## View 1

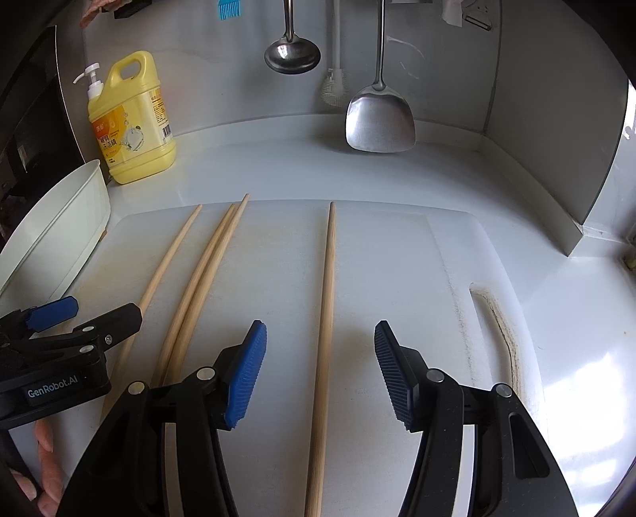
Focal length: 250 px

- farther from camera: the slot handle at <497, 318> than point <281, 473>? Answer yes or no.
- Yes
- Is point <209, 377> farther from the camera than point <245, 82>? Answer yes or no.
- No
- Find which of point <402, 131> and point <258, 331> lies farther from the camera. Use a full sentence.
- For point <402, 131> versus point <258, 331>, the deeper object is point <402, 131>.
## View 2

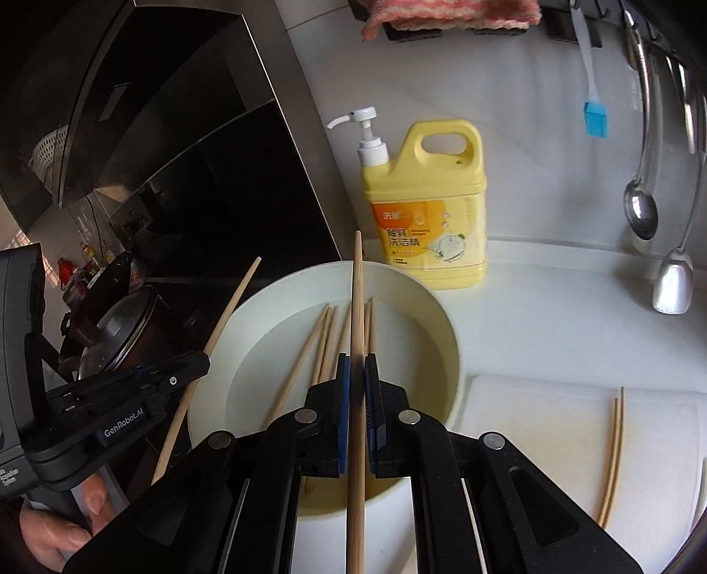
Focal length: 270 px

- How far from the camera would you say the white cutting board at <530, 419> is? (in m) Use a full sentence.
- The depth at the white cutting board at <530, 419> is 0.199 m.
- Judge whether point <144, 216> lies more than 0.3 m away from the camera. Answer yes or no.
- Yes
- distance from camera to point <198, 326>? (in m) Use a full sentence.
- From the lens, point <198, 326> is about 0.393 m away.
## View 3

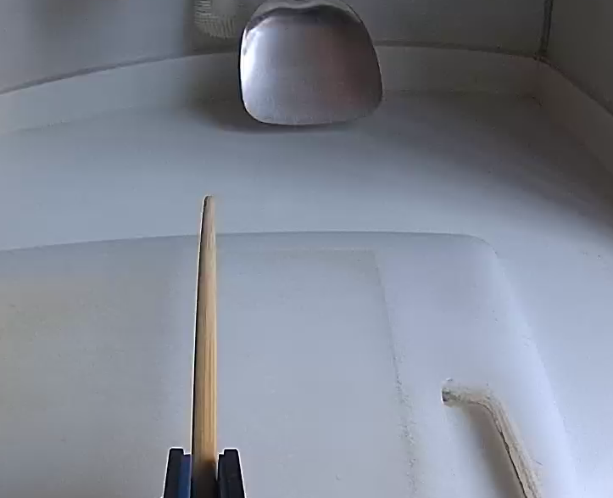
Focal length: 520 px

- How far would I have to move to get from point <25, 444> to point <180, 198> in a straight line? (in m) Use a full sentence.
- The estimated distance from point <180, 198> to point <25, 444> is 0.172 m.
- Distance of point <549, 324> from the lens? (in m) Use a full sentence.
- Point <549, 324> lies at roughly 0.215 m from the camera.
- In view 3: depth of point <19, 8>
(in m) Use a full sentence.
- Point <19, 8> has a depth from the camera of 0.352 m.
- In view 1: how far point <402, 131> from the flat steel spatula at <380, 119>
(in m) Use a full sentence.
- The 3D distance between point <402, 131> and the flat steel spatula at <380, 119> comes to 0.033 m.
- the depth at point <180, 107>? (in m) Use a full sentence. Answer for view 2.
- Point <180, 107> is at a depth of 0.265 m.
